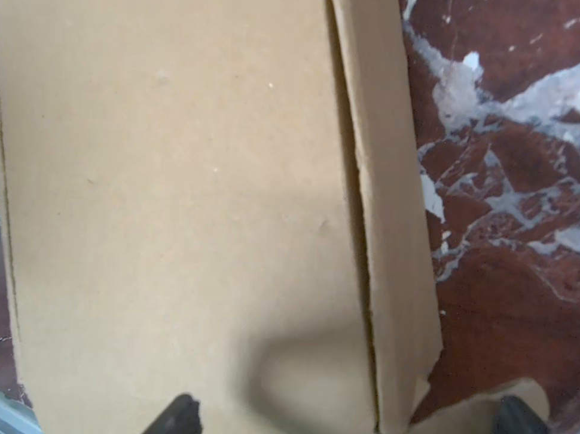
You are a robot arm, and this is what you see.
By how much, and which way, is the cardboard box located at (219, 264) off to the side of the gripper? Reply in plain English.
=> 36 mm left to line up with the cardboard box.
What vertical correction in the tool frame aligns the tool tip with the cardboard box? Reply in plain English.
=> About 18 mm up.
How much more forward travel do the fingers need to be level with the cardboard box? Reply in plain English.
=> 30 mm or so.
